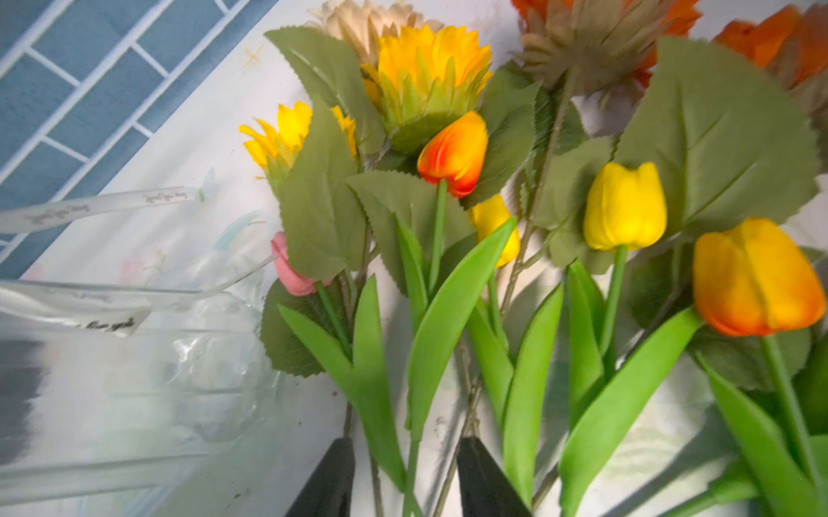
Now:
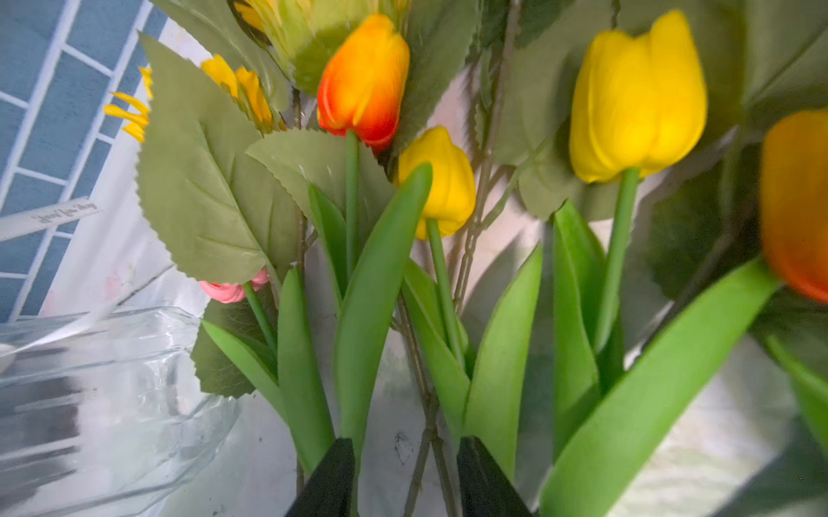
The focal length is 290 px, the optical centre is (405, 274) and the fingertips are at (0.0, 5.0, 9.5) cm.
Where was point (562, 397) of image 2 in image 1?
[578, 384]
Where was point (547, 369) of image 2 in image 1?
[560, 369]
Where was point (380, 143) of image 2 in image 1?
[463, 195]
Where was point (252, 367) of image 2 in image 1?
[330, 352]
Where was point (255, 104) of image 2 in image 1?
[350, 143]
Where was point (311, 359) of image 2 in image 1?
[382, 352]
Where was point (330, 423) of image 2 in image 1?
[389, 406]
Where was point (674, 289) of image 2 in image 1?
[645, 321]
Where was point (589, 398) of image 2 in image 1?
[597, 385]
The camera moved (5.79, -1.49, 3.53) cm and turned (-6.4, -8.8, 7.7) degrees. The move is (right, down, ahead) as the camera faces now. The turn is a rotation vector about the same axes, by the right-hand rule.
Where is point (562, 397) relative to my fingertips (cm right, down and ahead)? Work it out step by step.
Same point in image 1: (578, 384)
Lens distortion: small
Corrected for the turn = (578, 384) rotated by (6.4, 8.8, -7.7) degrees = (650, 330)
Parallax in x = 650 - 562 = 88 px
Pixels from centre = 650 - 405 = 245 px
Depth = (focal length × move right - pixels from centre × move ahead) / parallax = (290 × 5.79 - 245 × 3.53) / 88 = (1679.1 - 864.85) / 88 = 814.25 / 88 = 9.3 cm
Right of the camera ≈ 5.0 cm
Down from the camera ≈ 3.7 cm
Offset = (right, down, depth) - fingertips = (5.0, 3.7, 9.3) - (0.0, 5.0, 9.5) = (5.0, -1.3, -0.2) cm
Between the fingers? no
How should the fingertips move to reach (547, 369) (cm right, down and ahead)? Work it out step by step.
Same point in image 1: (560, 369)
Lens distortion: small
Corrected for the turn = (560, 369) rotated by (6.4, 8.8, -7.7) degrees = (628, 316)
Parallax in x = 628 - 547 = 81 px
Pixels from centre = 628 - 405 = 223 px
Depth = (focal length × move right - pixels from centre × move ahead) / parallax = (290 × 5.79 - 223 × 3.53) / 81 = (1679.1 - 787.19) / 81 = 891.91 / 81 = 11.0 cm
Right of the camera ≈ 5.4 cm
Down from the camera ≈ 3.4 cm
Offset = (right, down, depth) - fingertips = (5.4, 3.4, 11.0) - (0.0, 5.0, 9.5) = (5.4, -1.6, 1.5) cm
Between the fingers? no
